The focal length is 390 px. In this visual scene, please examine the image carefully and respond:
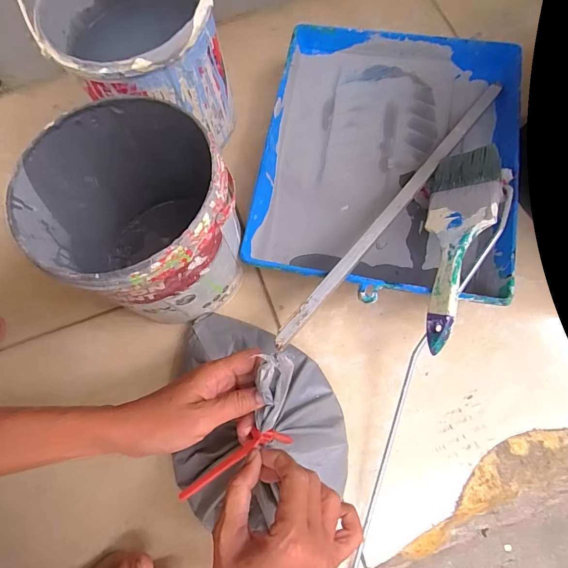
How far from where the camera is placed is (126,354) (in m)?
0.47

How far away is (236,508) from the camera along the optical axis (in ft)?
0.90

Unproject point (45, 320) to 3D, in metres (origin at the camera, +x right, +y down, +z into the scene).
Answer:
(-0.301, 0.046, 0.490)

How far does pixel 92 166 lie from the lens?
1.316ft

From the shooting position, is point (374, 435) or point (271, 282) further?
point (271, 282)

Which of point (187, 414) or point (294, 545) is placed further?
point (187, 414)

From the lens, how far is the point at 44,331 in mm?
484

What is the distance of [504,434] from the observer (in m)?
0.43

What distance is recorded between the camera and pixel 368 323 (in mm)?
471

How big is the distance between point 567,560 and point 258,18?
0.89 meters

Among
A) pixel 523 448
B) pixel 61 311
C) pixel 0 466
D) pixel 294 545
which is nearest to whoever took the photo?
pixel 294 545

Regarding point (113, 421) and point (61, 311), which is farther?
point (61, 311)

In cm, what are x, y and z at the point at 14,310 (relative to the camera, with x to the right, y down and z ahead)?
(-34.7, 3.4, 50.0)

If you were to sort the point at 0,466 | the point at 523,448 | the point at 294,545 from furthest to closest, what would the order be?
the point at 523,448, the point at 0,466, the point at 294,545

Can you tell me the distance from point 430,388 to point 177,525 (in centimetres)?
31.8

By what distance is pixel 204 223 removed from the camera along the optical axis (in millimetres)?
314

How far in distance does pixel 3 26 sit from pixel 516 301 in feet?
2.44

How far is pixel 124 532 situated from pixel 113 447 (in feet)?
0.66

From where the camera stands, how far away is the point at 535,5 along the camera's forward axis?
59.6 centimetres

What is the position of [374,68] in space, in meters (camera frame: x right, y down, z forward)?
(0.126, -0.299, 0.538)

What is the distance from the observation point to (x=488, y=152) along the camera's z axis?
397 mm

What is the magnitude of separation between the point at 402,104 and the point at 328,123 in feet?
0.34

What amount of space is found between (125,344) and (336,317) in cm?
26.1
